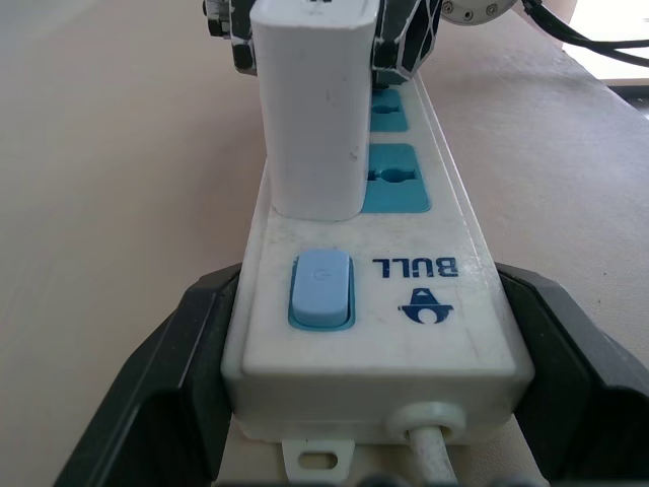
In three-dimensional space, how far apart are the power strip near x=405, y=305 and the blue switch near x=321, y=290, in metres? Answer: It's about 0.017 metres.
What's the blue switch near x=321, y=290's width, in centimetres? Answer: That'd be about 1.2 centimetres.
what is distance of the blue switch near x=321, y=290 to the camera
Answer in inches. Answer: Looks like 3.1 inches.
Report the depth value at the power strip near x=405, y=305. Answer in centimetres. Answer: Around 8.1 centimetres.
